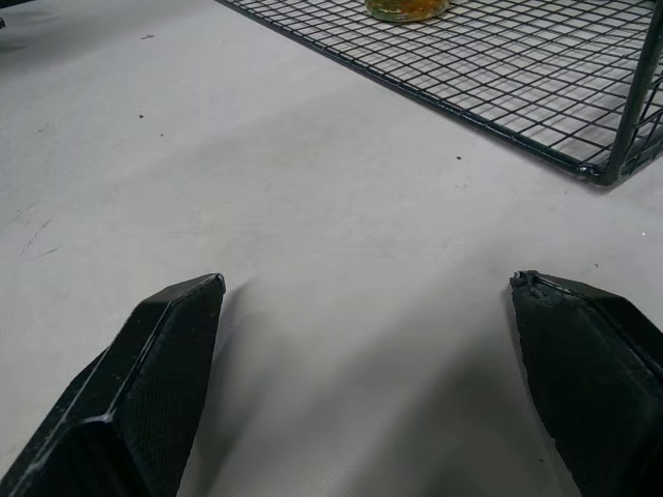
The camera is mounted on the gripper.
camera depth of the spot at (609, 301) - 7.0 cm
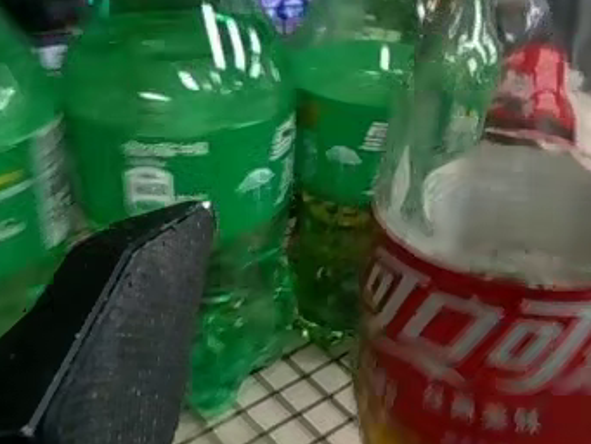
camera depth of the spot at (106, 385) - 7.0 cm
